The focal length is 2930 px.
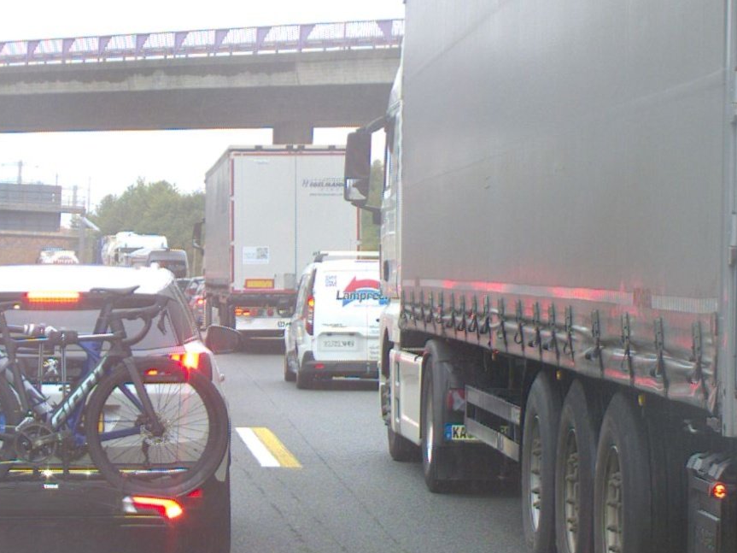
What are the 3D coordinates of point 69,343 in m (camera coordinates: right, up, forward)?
(-1.40, -0.31, 13.62)

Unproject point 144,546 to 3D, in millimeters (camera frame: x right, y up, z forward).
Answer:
(-1054, -1267, 13772)

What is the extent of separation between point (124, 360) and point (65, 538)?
89cm

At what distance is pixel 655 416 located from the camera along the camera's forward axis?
9267mm

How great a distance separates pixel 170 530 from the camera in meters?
13.5

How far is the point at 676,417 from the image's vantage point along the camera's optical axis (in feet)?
30.5

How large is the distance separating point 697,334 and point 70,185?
4.95 meters

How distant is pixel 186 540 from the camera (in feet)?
44.4

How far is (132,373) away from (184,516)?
71 cm

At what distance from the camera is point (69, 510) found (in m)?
13.5

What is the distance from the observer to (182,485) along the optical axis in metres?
13.7

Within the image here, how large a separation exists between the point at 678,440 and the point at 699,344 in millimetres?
315

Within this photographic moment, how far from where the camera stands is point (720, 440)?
9.27 metres

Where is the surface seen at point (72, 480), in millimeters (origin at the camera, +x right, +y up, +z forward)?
(-1383, -945, 13599)

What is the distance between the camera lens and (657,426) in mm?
9281

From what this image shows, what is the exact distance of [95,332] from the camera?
1374 centimetres
